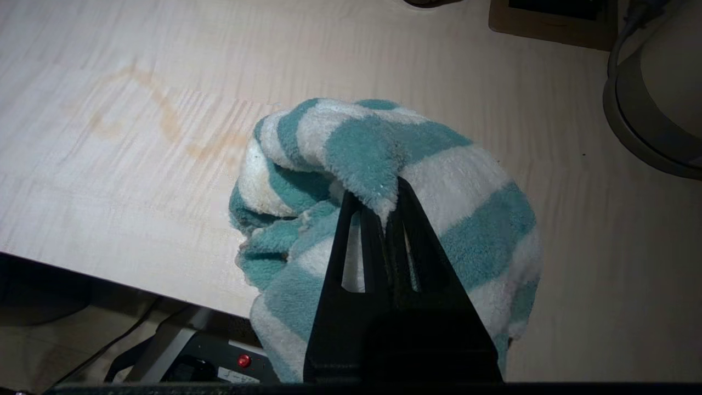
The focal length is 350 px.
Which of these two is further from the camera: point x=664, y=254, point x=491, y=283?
Probably point x=664, y=254.
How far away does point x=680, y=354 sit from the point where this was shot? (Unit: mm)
279 millimeters.
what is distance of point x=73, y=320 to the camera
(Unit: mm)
Point x=73, y=320 sits about 1071 millimeters away.
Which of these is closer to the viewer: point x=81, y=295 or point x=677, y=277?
point x=677, y=277
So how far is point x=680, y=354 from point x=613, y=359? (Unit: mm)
Close to 53 millimeters.
